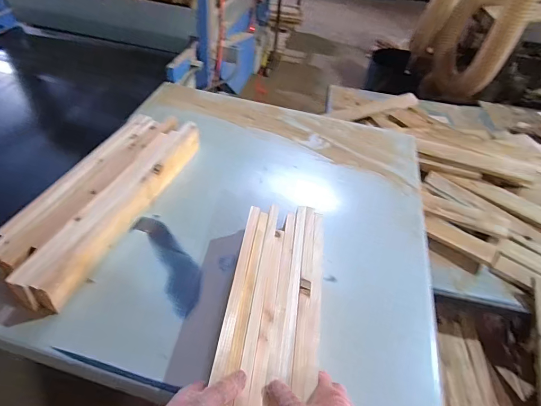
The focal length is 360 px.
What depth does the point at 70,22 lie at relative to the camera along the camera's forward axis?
154.8cm

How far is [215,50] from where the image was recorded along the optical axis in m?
1.333

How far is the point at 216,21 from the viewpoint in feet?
4.181

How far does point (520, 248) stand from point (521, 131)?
828 mm

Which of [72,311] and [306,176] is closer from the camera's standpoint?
[72,311]

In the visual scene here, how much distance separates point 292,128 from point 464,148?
2.181 feet

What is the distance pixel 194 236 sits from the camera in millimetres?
745

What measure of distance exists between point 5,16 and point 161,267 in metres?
1.409

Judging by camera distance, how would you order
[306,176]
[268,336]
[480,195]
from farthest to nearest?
[480,195] > [306,176] > [268,336]

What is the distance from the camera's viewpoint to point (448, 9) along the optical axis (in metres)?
1.958

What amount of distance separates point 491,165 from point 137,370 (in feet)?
4.005

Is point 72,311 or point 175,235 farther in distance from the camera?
point 175,235

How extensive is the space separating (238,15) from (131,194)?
1.507 meters

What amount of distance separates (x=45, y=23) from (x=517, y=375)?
7.046 feet

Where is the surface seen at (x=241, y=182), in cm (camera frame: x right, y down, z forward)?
(-7.3, -5.0, 88.1)

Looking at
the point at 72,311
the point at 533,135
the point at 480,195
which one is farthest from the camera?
the point at 533,135

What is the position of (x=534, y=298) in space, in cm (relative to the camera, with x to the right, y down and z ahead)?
(71.1, 25.8, 100.6)

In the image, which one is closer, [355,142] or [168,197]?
[168,197]

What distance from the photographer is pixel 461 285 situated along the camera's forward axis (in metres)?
1.088

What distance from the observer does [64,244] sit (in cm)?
60.9

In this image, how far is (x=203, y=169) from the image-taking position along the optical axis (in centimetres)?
89.9

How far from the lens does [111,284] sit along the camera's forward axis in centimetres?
64.3

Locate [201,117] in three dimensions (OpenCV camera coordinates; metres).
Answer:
(-0.202, -0.248, 1.032)
